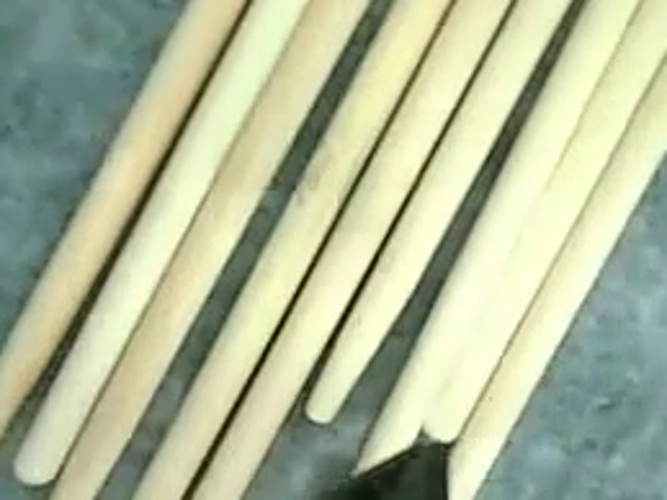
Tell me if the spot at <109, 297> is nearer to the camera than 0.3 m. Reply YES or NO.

YES

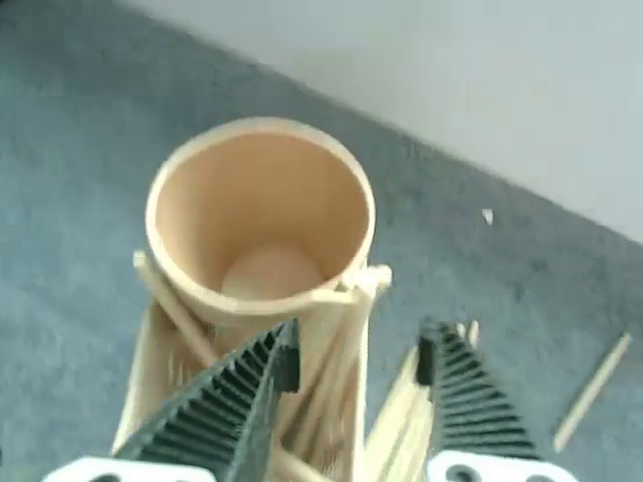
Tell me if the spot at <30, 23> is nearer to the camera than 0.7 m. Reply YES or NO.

YES

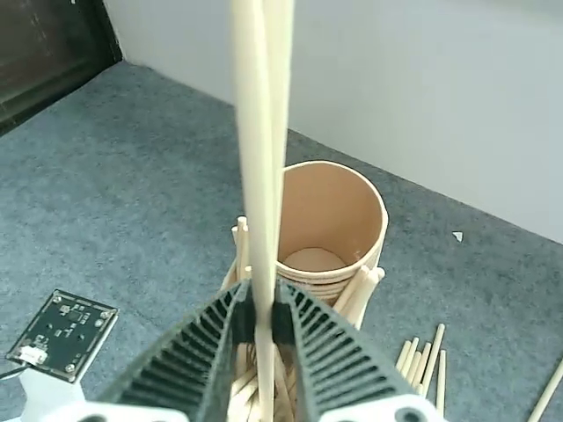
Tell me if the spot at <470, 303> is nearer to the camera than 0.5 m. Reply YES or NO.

YES

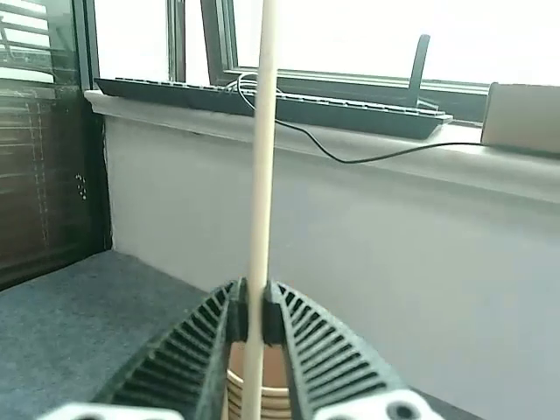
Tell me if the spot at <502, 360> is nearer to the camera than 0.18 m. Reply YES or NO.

NO

